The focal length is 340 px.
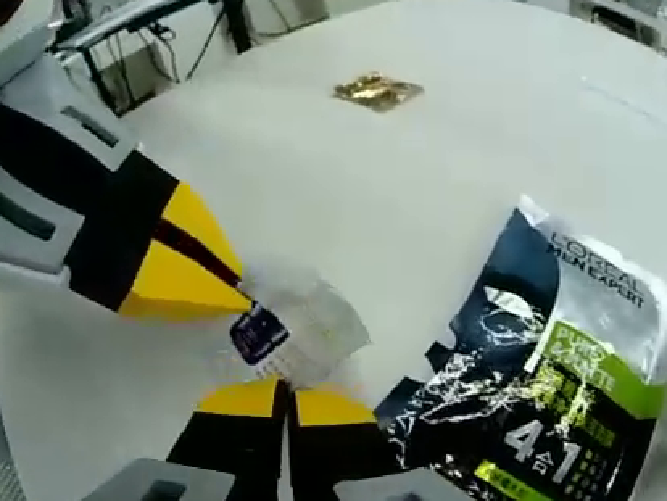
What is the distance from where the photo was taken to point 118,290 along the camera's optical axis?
0.086 meters

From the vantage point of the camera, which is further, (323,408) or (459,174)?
(459,174)

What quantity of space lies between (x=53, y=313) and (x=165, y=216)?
0.448ft

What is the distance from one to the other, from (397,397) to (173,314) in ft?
0.280

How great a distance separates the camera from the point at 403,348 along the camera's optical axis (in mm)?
133

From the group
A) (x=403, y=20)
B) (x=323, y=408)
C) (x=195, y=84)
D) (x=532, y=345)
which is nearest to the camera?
(x=323, y=408)

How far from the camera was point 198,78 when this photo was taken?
1.283 ft

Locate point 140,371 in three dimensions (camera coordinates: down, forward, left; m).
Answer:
(0.059, 0.134, 0.088)

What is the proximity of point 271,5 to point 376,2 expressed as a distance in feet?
4.378

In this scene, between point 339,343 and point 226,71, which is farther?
point 226,71

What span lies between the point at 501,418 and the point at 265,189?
18.1 cm

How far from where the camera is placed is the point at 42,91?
0.079 meters

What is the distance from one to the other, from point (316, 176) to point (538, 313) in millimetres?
151

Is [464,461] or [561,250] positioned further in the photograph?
[561,250]

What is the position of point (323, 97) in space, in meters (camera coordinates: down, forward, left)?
(-0.139, 0.288, 0.007)

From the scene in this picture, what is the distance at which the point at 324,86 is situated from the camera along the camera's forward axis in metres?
0.306

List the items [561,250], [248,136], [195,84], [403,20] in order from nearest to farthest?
[561,250] → [248,136] → [195,84] → [403,20]

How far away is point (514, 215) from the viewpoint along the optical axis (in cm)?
16.4

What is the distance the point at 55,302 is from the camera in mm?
165

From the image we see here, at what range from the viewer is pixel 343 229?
17.9 centimetres

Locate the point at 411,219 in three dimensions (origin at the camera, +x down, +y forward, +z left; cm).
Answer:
(-1.6, 17.9, -4.2)

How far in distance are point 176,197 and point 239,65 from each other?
0.372 meters

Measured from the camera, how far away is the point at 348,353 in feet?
0.410
